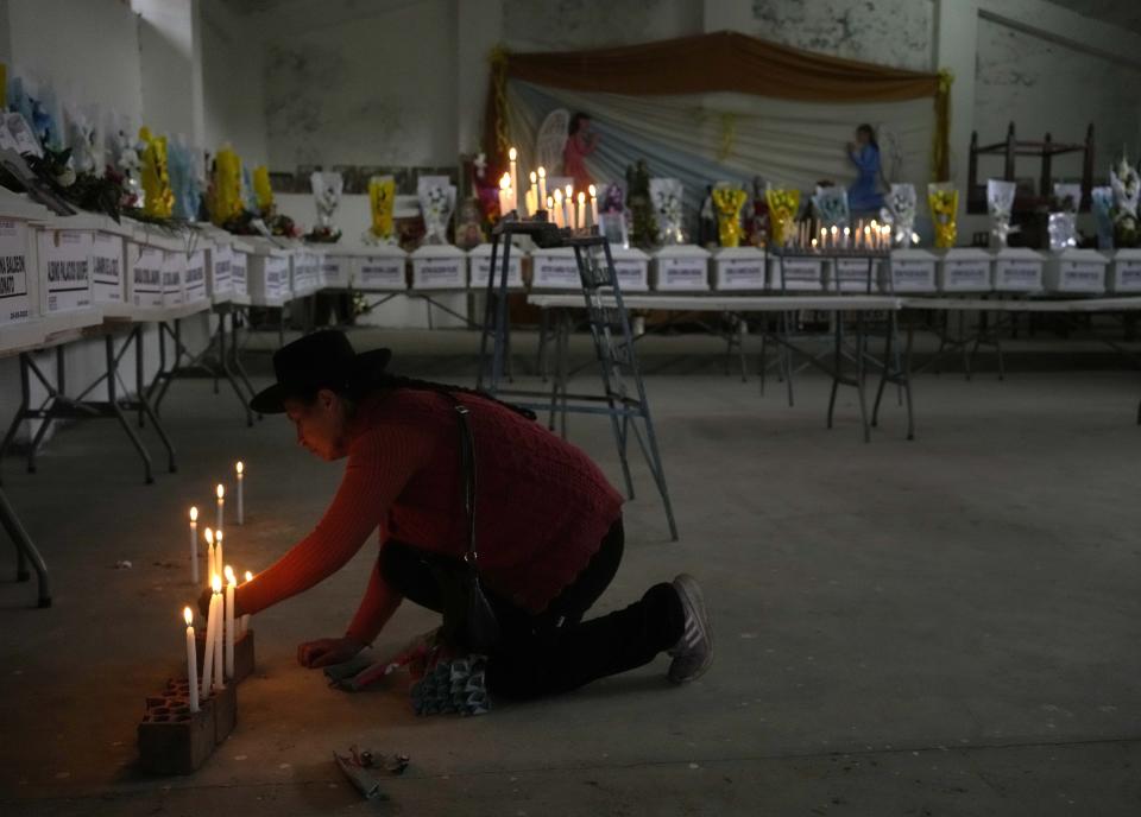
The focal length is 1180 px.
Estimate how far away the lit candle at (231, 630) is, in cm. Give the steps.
Endpoints: (231, 566), (231, 680)
Actual size ≈ 23.6 cm
Apparent size = 680 − 566 = 114 px
Depth = focal length × actual size / apparent size = 1180 × 23.6 / 114 = 244.3 cm
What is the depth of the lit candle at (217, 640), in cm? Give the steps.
Endpoints: (217, 578), (219, 689)
Actual size ≈ 22.3 cm
Apparent size = √((219 − 217)² + (689 − 578)²) = 111 px
Depth = focal length × actual size / apparent size = 1180 × 22.3 / 111 = 237.1 cm
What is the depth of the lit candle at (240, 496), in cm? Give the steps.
Endpoints: (239, 460), (239, 525)
Actual size ≈ 23.4 cm
Apparent size = 525 − 460 = 65 px
Depth = focal length × actual size / apparent size = 1180 × 23.4 / 65 = 424.8 cm
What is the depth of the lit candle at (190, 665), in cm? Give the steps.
Endpoints: (188, 606), (195, 712)
Actual size ≈ 20.0 cm
Apparent size = √((195 − 188)² + (712 − 606)²) = 106 px
Depth = focal length × actual size / apparent size = 1180 × 20.0 / 106 = 222.6 cm
